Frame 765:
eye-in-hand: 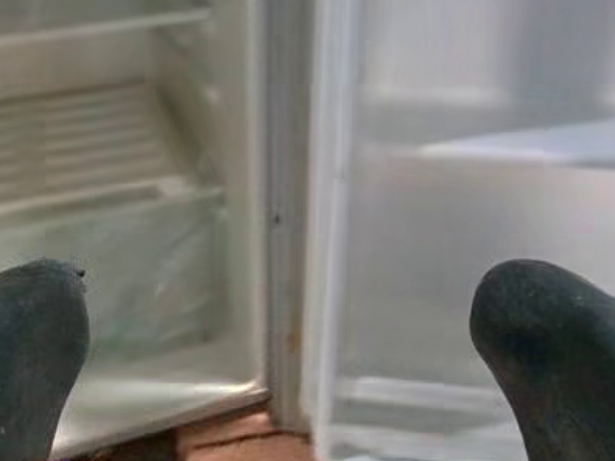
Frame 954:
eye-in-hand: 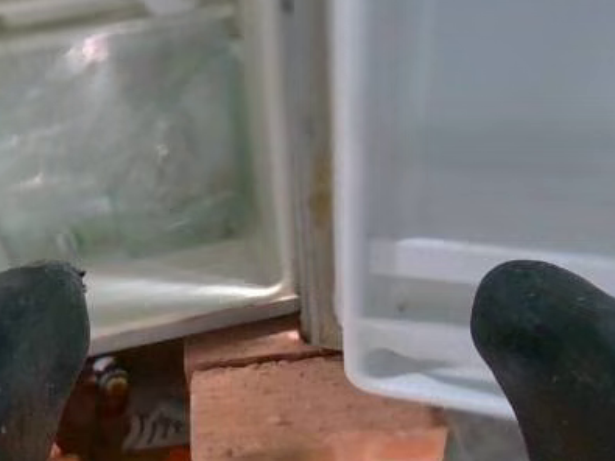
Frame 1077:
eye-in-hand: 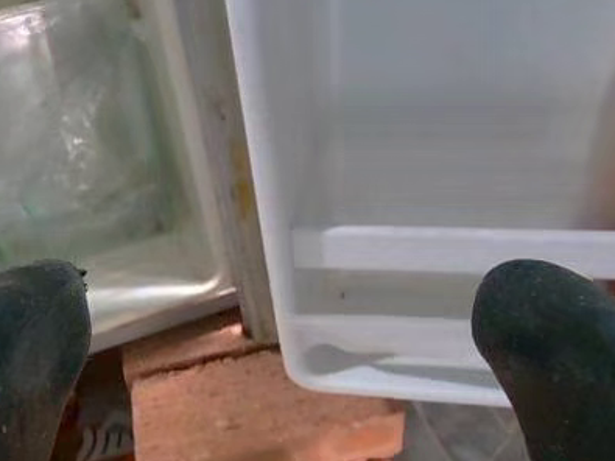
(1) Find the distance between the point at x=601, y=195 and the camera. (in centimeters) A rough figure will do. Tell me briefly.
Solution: It's 36 centimeters away.
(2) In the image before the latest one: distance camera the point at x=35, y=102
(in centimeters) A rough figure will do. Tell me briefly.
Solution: Roughly 48 centimeters.
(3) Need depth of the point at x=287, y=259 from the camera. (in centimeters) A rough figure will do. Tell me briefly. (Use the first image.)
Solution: Its depth is about 57 centimeters.
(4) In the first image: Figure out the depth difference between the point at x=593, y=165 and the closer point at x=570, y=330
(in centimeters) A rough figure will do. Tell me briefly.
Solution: The point at x=593, y=165 is 34 centimeters farther back.
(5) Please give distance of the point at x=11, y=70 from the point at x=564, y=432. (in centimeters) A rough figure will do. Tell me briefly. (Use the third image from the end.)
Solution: ~82 centimeters
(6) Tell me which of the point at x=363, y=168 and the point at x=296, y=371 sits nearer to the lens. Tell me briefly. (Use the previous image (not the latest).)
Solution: The nearer one is the point at x=363, y=168.
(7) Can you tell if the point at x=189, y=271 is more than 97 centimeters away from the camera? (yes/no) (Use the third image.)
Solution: no
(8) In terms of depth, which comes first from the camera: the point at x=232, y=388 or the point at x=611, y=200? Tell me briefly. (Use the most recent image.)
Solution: The point at x=611, y=200, it seems.
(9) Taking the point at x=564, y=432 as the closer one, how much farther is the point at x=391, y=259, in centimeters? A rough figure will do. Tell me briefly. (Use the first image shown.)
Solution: by 39 centimeters
